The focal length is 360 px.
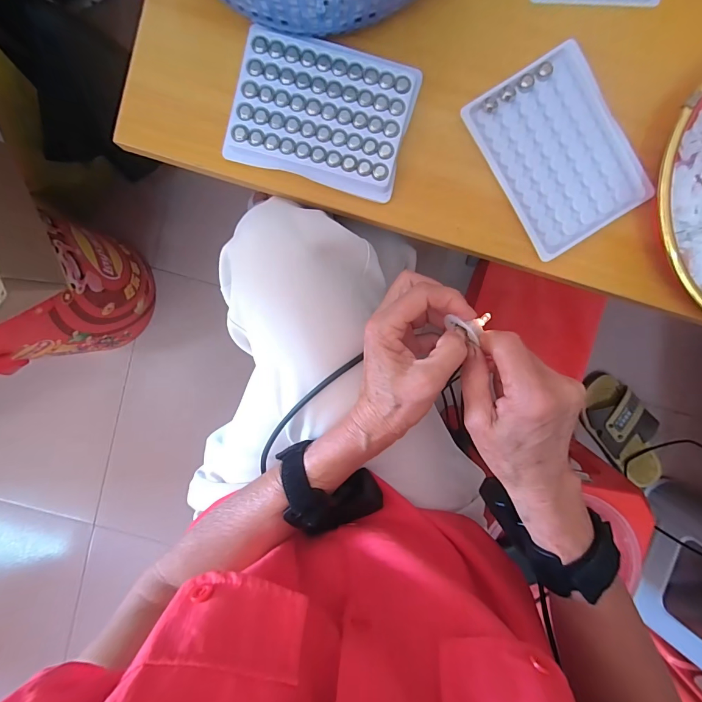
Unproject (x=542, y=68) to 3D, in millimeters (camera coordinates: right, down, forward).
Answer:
(138, -204, 260)

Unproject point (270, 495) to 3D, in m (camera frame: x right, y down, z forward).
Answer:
(-0.058, 0.105, 0.263)

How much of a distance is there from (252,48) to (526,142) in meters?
0.210

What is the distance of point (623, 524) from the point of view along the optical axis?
52.7cm

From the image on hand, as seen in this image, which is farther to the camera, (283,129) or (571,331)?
(571,331)

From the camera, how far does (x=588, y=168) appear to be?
272mm

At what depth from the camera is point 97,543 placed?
2.693ft

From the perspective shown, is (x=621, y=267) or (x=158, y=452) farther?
(x=158, y=452)

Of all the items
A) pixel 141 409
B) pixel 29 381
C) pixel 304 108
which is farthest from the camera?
pixel 29 381

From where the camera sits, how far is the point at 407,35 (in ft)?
0.858

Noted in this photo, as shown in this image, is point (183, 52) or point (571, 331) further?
point (571, 331)

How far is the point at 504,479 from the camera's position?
24.9 centimetres

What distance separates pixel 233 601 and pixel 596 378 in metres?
0.803

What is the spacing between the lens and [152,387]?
0.845 metres

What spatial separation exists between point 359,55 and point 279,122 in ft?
0.240

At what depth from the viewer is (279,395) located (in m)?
0.302

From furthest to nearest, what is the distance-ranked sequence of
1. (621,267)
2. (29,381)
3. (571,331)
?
1. (29,381)
2. (571,331)
3. (621,267)

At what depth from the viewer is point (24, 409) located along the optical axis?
3.625 ft

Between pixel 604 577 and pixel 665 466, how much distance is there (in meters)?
0.801

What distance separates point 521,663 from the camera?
0.192 metres

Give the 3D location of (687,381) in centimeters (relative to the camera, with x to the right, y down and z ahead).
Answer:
(73.2, 6.6, 78.5)

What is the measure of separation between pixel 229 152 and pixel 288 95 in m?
0.059

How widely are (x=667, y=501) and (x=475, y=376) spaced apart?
87.3cm
